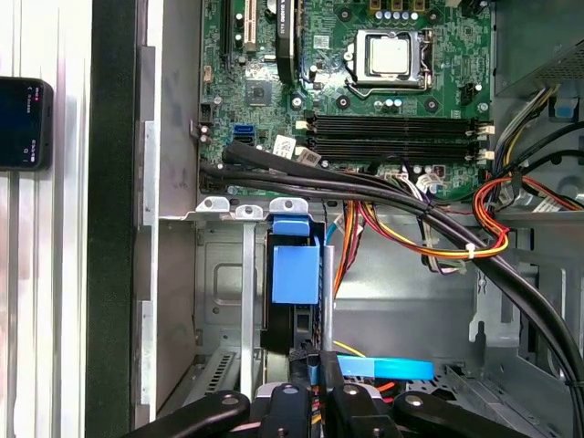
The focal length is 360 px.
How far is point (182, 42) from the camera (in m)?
0.26
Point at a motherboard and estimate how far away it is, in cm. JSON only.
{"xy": [329, 84], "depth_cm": 30.4}
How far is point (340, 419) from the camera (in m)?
0.10
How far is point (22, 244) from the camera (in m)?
0.32
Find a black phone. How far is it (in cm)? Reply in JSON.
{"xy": [25, 98], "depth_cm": 30.7}
